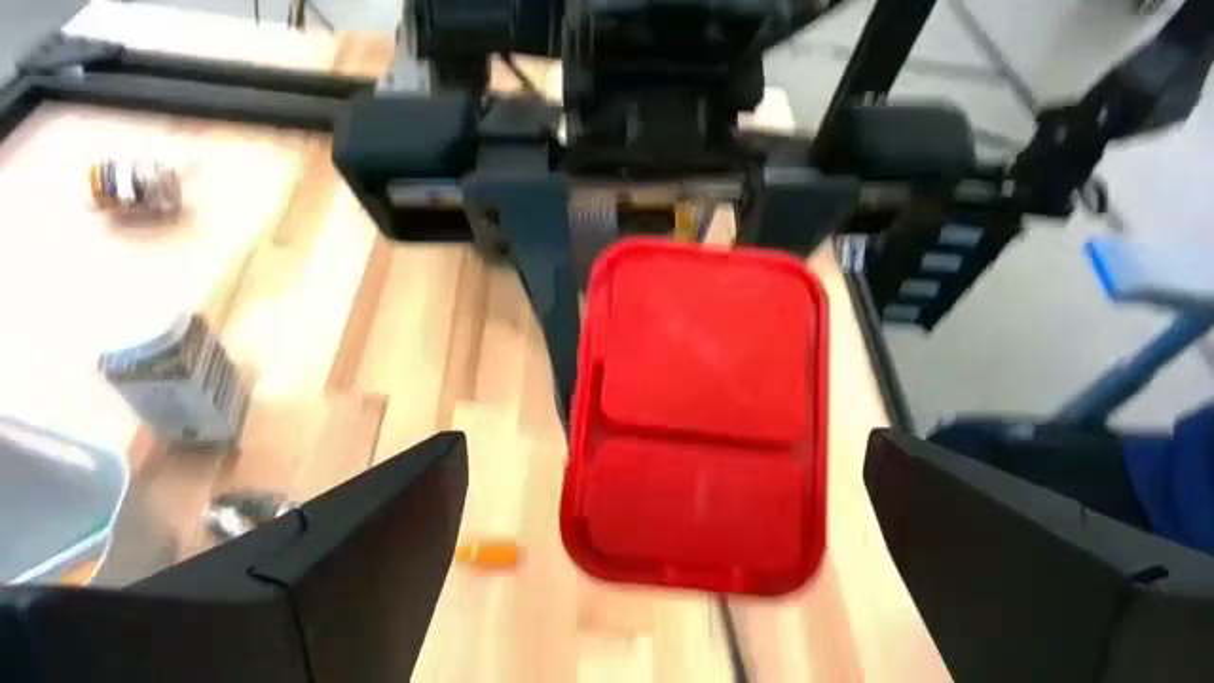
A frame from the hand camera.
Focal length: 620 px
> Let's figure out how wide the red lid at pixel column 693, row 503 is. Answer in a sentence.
I'd estimate 4.6 centimetres.
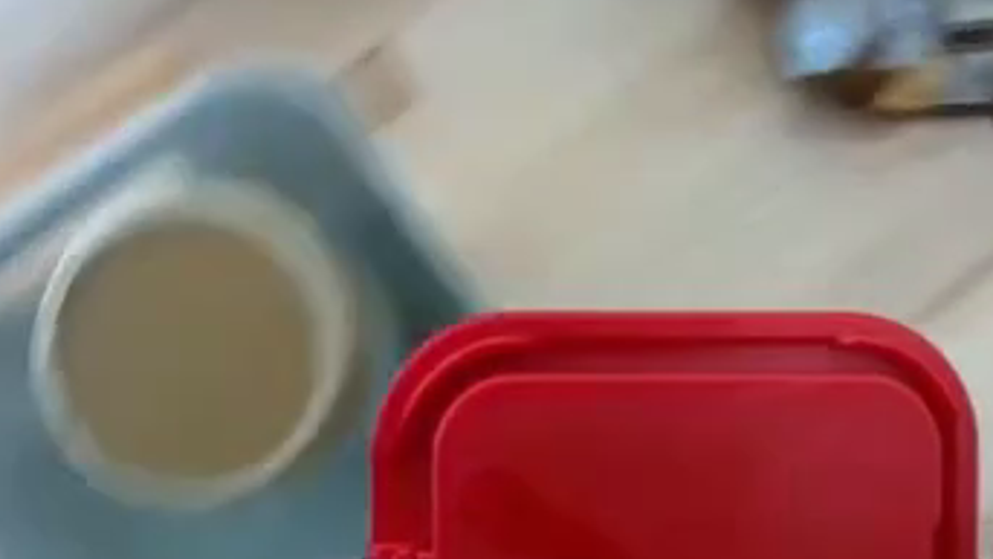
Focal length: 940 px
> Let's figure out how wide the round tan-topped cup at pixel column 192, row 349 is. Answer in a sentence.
I'd estimate 6.1 centimetres.
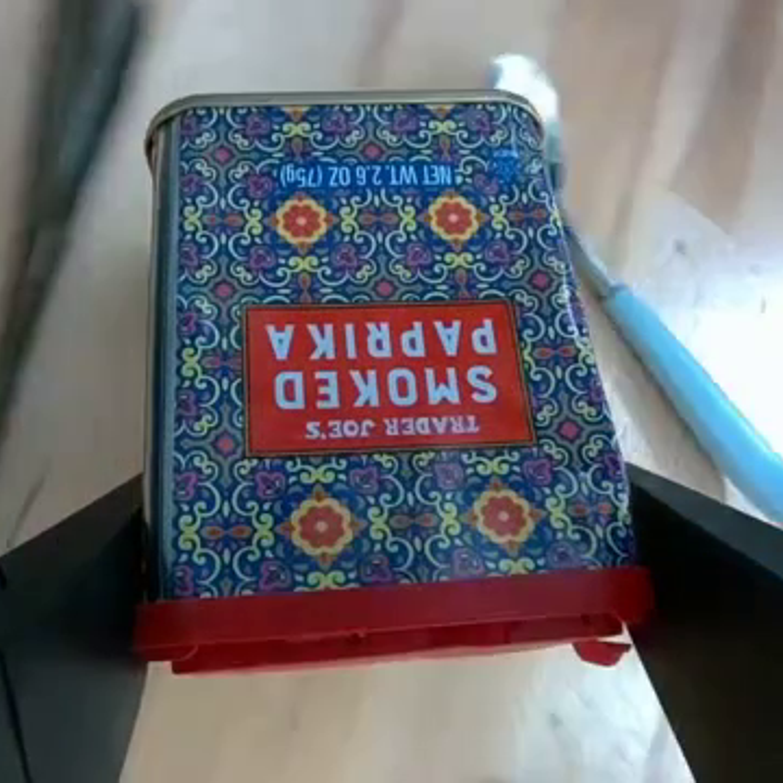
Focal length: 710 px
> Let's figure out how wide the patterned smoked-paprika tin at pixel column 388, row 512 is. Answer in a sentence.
I'd estimate 5.9 centimetres.
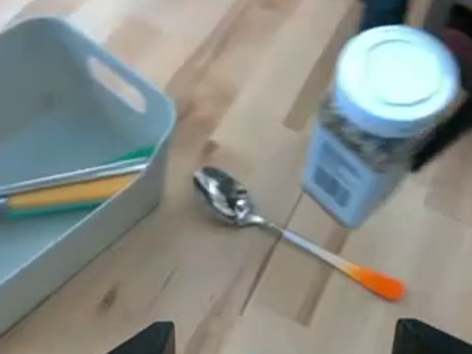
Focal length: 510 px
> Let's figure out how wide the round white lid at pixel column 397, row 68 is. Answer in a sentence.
I'd estimate 4.7 centimetres.
